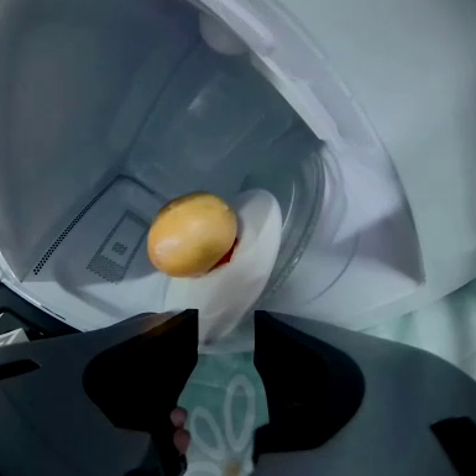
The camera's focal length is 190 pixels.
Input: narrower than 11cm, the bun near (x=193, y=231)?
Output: yes
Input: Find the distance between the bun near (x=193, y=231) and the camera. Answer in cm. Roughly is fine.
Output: 14
